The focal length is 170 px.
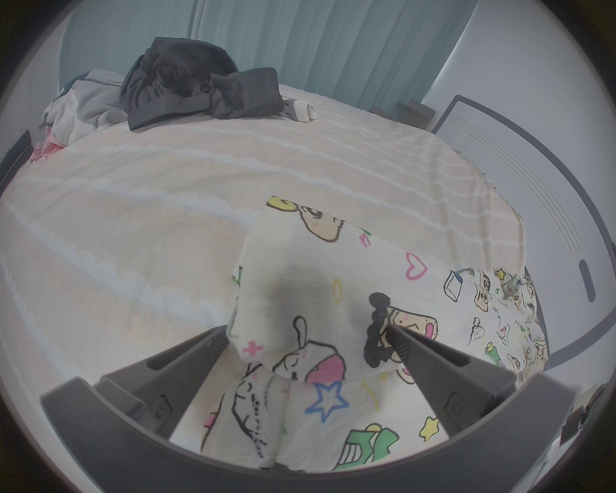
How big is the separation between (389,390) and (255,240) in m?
0.12

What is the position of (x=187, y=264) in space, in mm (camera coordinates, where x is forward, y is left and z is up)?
(93, 78, -12)

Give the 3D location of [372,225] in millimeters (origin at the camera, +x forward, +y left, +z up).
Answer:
(166, -68, 22)

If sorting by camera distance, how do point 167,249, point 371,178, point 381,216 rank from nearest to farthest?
point 167,249
point 381,216
point 371,178

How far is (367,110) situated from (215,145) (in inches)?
58.91

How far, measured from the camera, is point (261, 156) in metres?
0.18

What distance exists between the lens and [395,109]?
3.526 feet

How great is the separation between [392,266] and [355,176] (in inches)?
6.43

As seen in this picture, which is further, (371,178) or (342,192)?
(371,178)

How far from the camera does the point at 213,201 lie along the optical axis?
125mm

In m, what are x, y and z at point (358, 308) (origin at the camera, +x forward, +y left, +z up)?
(0.081, -0.027, -0.032)

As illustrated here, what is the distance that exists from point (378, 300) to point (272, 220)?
0.234 feet

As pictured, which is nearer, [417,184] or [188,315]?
[188,315]

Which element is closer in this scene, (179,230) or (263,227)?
(263,227)

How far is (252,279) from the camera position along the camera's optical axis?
64 mm

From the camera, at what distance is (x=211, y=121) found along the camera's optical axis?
0.702 ft

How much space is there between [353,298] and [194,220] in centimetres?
12.2

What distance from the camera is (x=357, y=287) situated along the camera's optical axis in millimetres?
85

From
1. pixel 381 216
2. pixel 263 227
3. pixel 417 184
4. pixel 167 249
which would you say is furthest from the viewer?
pixel 417 184

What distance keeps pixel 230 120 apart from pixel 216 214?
23.2cm

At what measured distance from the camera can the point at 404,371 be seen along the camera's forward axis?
8.7cm

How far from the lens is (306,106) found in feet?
0.93

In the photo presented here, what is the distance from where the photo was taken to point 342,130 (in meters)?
0.35
